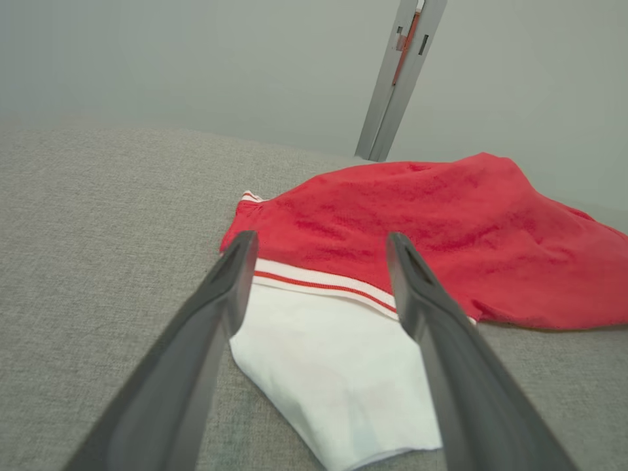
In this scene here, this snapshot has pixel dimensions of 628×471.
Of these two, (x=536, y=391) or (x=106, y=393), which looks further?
(x=536, y=391)

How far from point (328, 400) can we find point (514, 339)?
0.138 metres

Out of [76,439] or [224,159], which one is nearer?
[76,439]

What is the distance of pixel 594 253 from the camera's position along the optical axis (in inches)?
10.02

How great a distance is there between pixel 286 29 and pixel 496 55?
1.309 ft

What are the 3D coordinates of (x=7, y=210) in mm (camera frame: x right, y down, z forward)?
(-211, -17, 209)

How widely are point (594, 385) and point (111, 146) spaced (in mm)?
425

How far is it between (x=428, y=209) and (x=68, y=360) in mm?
233

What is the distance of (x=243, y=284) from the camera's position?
3.43 inches

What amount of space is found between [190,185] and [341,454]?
0.223 metres

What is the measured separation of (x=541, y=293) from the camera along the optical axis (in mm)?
232

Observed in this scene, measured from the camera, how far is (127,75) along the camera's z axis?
586mm

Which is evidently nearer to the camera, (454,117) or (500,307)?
(500,307)

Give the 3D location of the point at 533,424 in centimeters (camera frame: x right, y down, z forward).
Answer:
(3.8, 3.3, 5.5)

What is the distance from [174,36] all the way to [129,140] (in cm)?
35.7

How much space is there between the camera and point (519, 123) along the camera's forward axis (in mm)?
668

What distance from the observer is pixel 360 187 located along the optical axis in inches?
8.66

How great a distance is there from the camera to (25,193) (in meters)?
0.224

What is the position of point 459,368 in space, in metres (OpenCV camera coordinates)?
(0.030, 0.027, 0.066)

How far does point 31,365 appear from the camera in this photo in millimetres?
142

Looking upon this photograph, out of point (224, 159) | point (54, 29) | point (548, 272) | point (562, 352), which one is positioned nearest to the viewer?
point (562, 352)

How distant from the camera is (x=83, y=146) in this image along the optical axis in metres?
0.290

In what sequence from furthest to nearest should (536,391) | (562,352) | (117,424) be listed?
(562,352) > (536,391) > (117,424)
